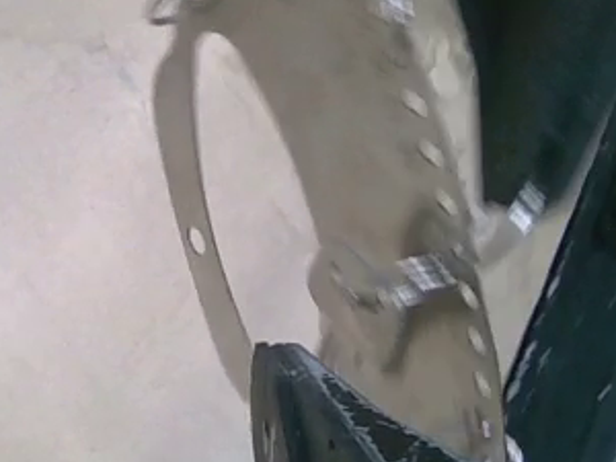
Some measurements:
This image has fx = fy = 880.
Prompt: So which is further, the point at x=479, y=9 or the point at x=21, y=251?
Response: the point at x=21, y=251

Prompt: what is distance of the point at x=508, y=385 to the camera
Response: approx. 44.3 centimetres

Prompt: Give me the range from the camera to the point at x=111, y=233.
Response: approx. 38.5 centimetres

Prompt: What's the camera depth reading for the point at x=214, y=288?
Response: approx. 39.7 centimetres

